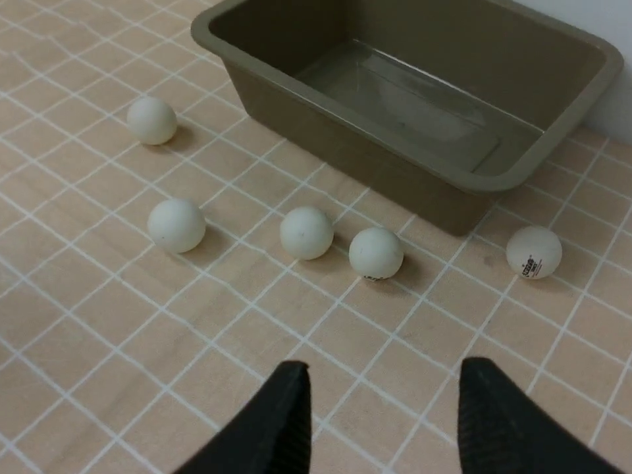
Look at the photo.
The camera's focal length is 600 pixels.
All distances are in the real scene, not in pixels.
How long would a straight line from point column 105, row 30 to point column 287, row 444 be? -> About 25.5 in
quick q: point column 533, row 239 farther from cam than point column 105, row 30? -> No
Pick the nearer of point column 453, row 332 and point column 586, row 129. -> Point column 453, row 332
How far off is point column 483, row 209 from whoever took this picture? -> About 17.1 in
